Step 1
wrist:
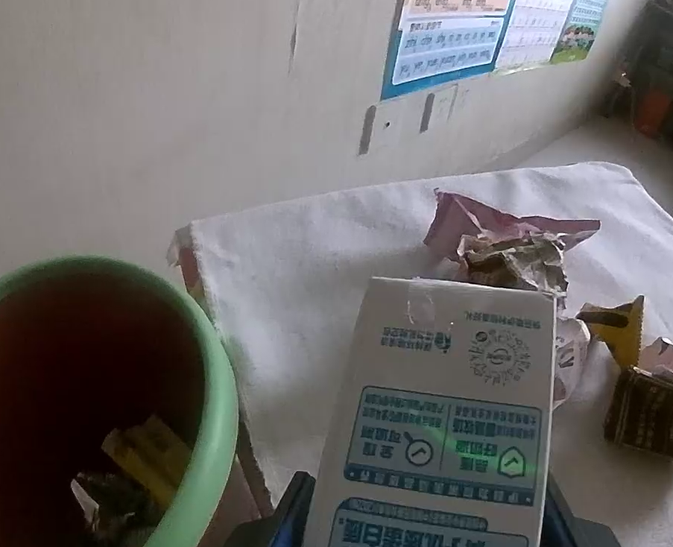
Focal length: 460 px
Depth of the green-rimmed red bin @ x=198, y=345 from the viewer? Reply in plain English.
Roughly 0.236 m.
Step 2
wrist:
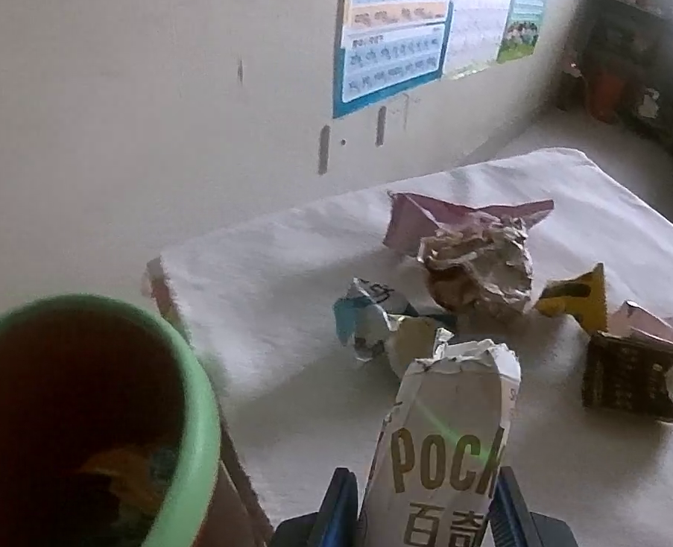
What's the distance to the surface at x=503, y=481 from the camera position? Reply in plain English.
The depth is 0.099 m.
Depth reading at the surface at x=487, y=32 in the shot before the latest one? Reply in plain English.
0.806 m, roughly.
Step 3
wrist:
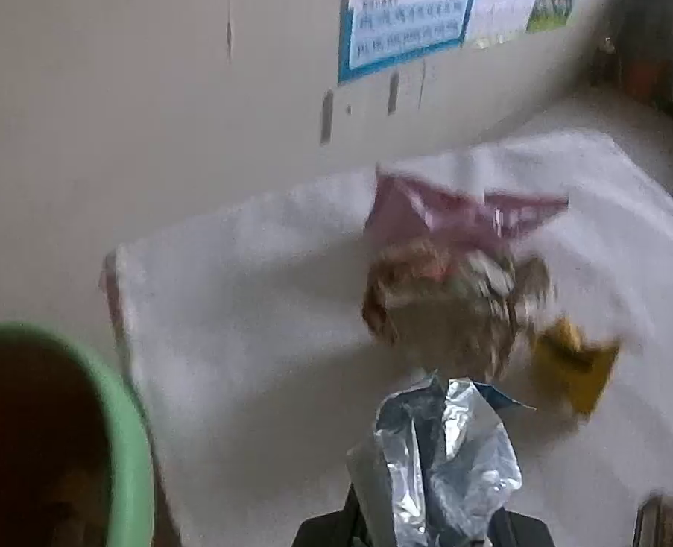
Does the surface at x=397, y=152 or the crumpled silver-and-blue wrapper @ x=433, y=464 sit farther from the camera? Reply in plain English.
I'd go with the surface at x=397, y=152.
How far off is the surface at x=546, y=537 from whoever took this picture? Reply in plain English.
Roughly 0.073 m from the viewpoint.
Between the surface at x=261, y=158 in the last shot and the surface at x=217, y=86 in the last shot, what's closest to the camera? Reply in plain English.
Closer: the surface at x=217, y=86 in the last shot
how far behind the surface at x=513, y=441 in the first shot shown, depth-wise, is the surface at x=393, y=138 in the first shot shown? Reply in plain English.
Approximately 0.709 m.
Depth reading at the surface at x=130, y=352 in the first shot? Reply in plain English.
Close to 0.291 m.
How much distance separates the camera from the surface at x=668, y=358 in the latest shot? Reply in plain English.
I'd estimate 0.258 m.
